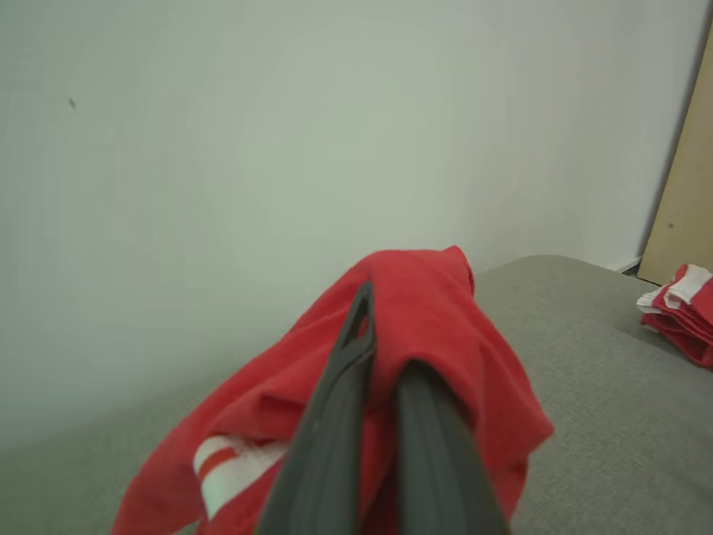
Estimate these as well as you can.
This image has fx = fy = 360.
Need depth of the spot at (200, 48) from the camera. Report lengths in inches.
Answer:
14.9 inches.
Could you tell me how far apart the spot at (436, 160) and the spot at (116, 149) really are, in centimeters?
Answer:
42.6 centimeters.
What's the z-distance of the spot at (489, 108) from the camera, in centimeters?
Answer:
59.5 centimeters.
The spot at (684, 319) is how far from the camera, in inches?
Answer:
11.8 inches.
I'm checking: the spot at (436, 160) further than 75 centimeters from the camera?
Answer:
No.
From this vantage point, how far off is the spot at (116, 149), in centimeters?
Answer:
36.8 centimeters.
